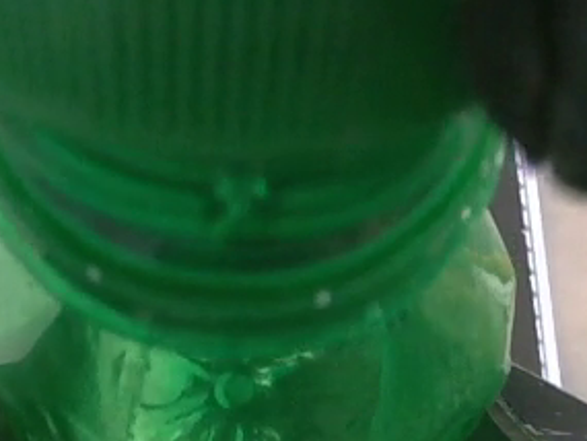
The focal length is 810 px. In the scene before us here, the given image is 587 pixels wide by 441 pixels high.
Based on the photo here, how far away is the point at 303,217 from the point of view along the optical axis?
0.076m

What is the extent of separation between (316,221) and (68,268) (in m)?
0.025

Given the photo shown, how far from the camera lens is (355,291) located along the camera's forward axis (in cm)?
8.0

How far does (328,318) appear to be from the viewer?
0.080 m

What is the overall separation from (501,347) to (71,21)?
7.4cm

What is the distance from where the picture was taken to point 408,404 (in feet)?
0.309

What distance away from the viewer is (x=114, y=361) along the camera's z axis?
0.085 meters

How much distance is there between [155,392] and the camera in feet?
0.281

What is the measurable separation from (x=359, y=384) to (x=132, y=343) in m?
0.025

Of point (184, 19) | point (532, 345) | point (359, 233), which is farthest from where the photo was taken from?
point (532, 345)

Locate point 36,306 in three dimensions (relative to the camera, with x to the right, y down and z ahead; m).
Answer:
(-0.028, 0.009, 0.088)

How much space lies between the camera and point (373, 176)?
2.95 inches

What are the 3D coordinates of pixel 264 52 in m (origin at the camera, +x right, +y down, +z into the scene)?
(-0.002, -0.010, 0.050)

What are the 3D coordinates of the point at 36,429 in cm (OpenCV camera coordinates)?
(-3.1, 2.5, 9.4)

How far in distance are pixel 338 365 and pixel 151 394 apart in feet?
0.067

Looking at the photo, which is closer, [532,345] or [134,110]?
[134,110]

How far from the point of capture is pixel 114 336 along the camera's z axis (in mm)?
83

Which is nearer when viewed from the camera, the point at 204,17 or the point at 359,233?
the point at 204,17

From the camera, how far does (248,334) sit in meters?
0.079

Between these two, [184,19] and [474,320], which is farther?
[474,320]

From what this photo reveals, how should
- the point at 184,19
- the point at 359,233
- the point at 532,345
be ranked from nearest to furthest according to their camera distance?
1. the point at 184,19
2. the point at 359,233
3. the point at 532,345

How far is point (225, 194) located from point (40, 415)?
0.129 feet
